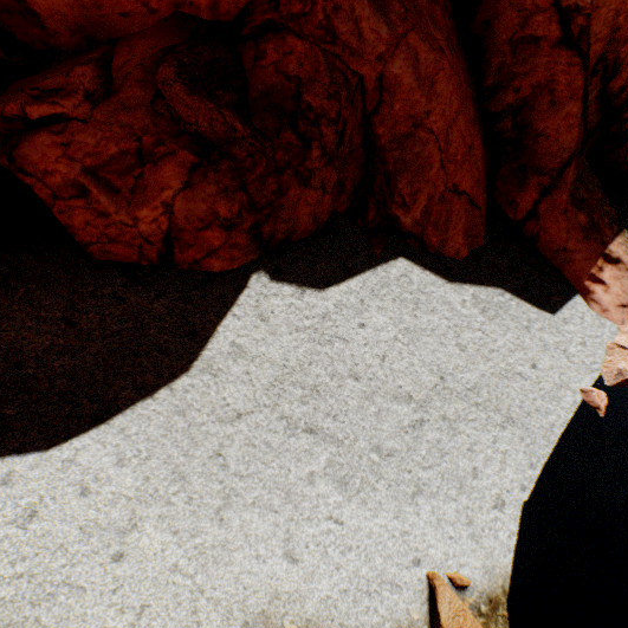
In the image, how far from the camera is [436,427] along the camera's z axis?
26.3ft

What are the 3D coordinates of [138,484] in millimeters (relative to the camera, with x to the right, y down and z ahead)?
(-2918, 2880, 6385)

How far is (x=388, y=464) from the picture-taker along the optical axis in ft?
24.0

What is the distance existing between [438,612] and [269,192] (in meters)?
8.60

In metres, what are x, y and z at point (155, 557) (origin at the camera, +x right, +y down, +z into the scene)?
(-2.43, 3.78, 5.77)

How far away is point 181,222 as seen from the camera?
8.16 m

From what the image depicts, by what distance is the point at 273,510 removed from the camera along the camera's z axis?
21.1 feet

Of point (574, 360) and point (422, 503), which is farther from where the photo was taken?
point (574, 360)

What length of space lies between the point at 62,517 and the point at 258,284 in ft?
17.5

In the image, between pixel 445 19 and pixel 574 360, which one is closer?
pixel 574 360

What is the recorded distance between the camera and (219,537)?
239 inches

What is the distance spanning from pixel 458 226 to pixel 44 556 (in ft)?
36.4

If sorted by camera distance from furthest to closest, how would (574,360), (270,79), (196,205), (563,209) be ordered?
(563,209) > (574,360) > (270,79) > (196,205)

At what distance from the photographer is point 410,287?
9473 millimetres

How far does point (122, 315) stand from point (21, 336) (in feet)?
5.73

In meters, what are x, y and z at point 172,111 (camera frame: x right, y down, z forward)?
(-2.95, -4.22, 8.52)

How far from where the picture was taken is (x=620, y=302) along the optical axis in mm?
11832

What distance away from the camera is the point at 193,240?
8303 millimetres

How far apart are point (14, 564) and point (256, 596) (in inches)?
137

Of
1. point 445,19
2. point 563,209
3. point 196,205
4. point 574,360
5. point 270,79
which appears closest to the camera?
point 196,205

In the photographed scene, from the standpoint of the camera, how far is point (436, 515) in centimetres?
703

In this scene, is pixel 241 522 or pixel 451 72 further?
pixel 451 72

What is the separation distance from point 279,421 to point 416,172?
7.15m
